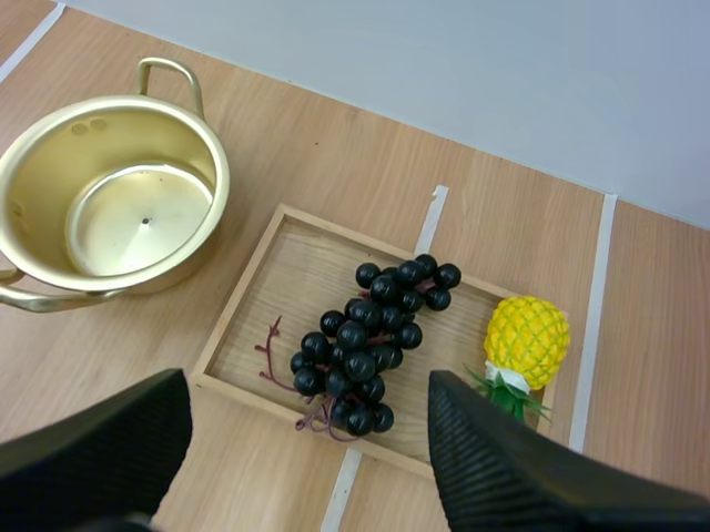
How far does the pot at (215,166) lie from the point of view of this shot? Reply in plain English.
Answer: The distance from the camera to the pot at (215,166) comes out to 32.3cm.
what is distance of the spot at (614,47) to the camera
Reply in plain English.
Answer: The photo places the spot at (614,47) at a depth of 30.3cm.
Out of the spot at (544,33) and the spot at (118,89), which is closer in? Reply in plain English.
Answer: Of the spot at (544,33) and the spot at (118,89), nearest the camera position is the spot at (544,33).
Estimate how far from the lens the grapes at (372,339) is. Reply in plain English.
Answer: In this image, the depth of the grapes at (372,339) is roughly 31.9cm.
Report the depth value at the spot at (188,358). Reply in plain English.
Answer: From the viewpoint of this photo, the spot at (188,358) is 34.0cm away.
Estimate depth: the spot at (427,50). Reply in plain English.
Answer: The spot at (427,50) lies at roughly 35.8cm from the camera.
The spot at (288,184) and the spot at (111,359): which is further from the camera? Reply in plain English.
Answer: Comparing how far the spot at (288,184) and the spot at (111,359) are from the camera, the farther is the spot at (288,184).
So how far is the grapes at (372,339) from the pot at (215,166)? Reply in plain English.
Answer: The distance of the grapes at (372,339) from the pot at (215,166) is about 17.5cm.
